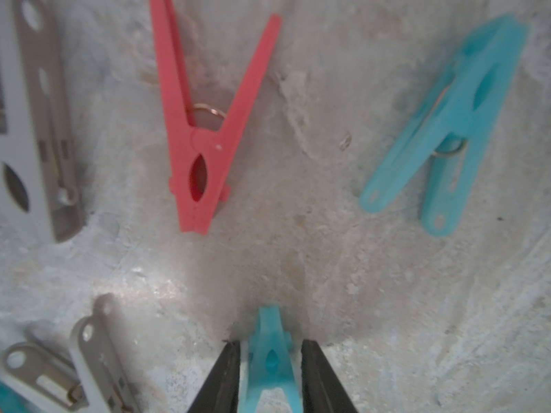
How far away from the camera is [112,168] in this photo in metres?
0.07

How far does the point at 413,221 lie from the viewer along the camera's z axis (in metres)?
0.09

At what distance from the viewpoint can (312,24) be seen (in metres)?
0.07

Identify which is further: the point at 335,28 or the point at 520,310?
the point at 520,310

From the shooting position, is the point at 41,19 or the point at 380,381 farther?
the point at 380,381

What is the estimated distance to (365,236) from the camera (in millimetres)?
87

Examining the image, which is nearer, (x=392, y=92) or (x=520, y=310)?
(x=392, y=92)

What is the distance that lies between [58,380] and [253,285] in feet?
0.27

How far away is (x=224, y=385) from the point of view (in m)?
0.07

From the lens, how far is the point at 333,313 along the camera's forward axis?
9.4cm

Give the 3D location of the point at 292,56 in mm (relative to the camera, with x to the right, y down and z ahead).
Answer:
(5, -39, 68)

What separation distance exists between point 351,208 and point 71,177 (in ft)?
0.29

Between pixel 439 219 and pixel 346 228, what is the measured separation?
30mm

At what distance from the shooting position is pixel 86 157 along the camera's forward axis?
0.07m

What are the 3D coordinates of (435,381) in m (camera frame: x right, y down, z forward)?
(0.080, 0.082, 0.113)

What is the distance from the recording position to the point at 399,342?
103 mm

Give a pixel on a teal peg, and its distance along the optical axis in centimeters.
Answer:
(272,360), 8.2 centimeters
